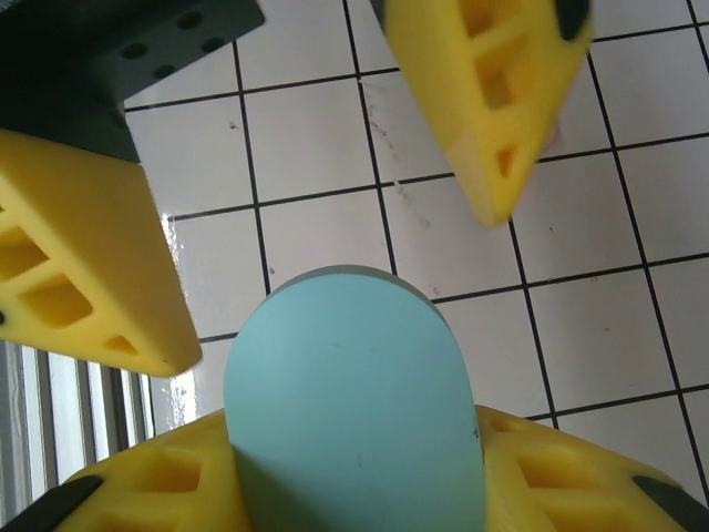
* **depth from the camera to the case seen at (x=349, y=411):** 6.9 cm
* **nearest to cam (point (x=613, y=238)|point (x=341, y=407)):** point (x=341, y=407)
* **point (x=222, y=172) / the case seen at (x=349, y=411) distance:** 32.3 cm
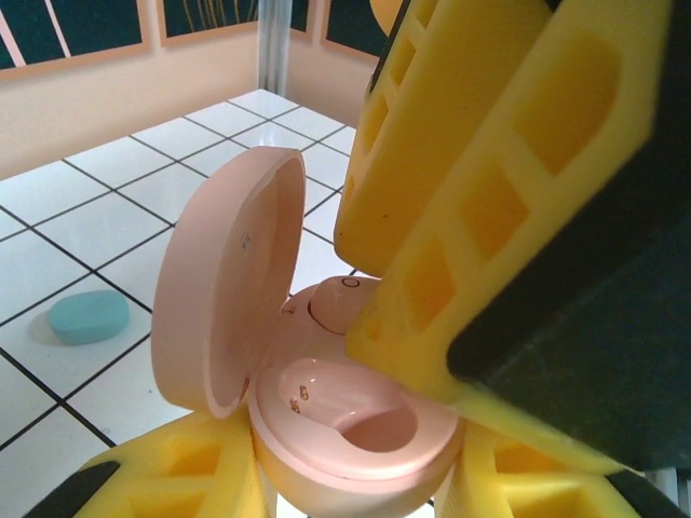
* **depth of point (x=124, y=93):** 59.4 cm
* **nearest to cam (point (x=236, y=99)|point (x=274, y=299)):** point (x=274, y=299)
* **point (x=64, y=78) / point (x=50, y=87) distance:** 2.1 cm
